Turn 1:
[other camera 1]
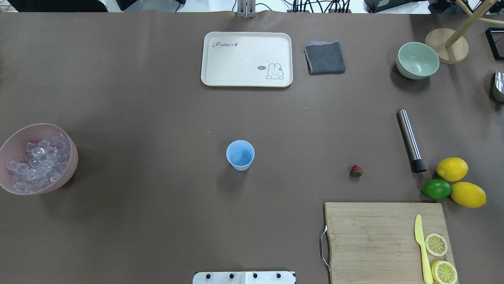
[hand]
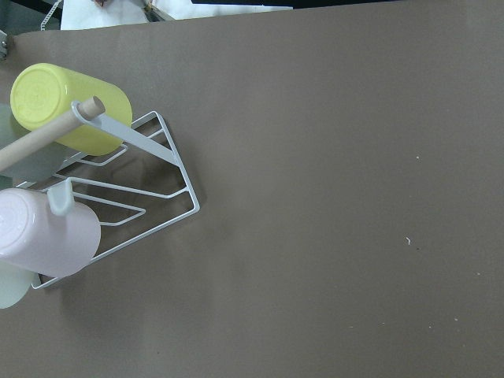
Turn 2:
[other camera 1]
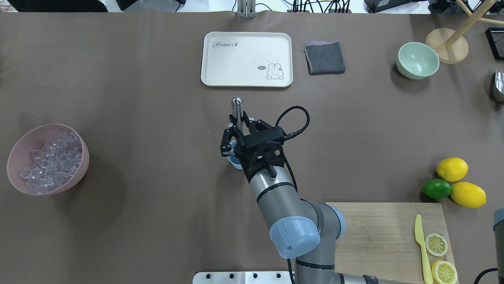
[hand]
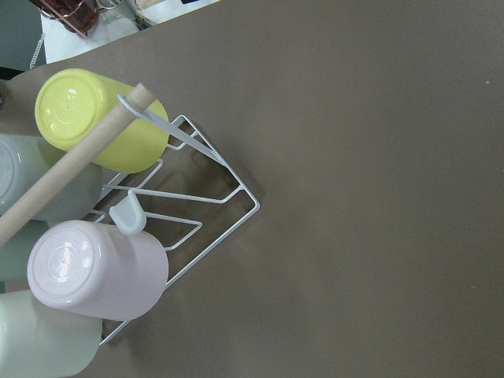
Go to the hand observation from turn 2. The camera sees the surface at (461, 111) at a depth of 34 centimeters.
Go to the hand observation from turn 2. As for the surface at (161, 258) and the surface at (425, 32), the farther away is the surface at (425, 32).
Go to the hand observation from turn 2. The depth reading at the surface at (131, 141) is 28 centimeters.
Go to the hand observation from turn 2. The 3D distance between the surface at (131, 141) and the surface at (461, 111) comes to 29 centimeters.
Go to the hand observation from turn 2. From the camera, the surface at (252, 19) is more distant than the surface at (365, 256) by 6 centimeters.
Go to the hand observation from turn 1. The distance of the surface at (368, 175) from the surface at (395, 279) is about 11 centimeters.
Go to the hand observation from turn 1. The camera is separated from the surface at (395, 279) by 37 centimeters.
